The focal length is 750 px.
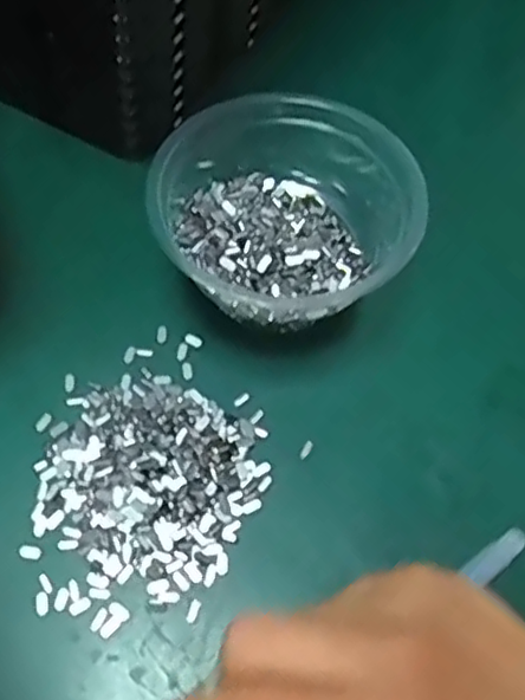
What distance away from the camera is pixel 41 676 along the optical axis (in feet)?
0.850

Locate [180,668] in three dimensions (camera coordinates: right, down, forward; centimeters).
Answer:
(-2.9, 11.4, 26.4)

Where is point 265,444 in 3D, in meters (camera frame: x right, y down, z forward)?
(0.001, 0.039, 0.308)

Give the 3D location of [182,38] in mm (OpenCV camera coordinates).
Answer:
(-38, -146, 356)

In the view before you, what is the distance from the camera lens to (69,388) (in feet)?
1.036

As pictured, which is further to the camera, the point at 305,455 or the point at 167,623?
the point at 305,455

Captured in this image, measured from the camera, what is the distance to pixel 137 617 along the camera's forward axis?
27.0cm

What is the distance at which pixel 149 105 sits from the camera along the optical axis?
369 mm

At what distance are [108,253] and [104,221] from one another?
1.8 cm

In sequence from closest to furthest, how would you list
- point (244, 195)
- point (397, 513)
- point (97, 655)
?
point (97, 655) → point (397, 513) → point (244, 195)

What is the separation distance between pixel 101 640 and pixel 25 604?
3.1 cm

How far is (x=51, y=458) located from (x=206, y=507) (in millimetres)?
66

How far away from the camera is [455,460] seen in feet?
1.040

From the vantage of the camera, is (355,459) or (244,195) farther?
(244,195)

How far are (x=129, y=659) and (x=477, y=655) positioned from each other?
12.1cm

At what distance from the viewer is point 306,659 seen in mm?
213

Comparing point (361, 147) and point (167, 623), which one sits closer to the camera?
point (167, 623)

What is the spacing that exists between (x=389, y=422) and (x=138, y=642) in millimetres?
136

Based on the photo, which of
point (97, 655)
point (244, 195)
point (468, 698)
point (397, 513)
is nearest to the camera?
point (468, 698)

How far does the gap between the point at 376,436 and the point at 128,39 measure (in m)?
0.201

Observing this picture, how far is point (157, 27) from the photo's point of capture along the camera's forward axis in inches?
13.14

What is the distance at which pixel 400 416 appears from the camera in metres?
0.324

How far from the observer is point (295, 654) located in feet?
0.704
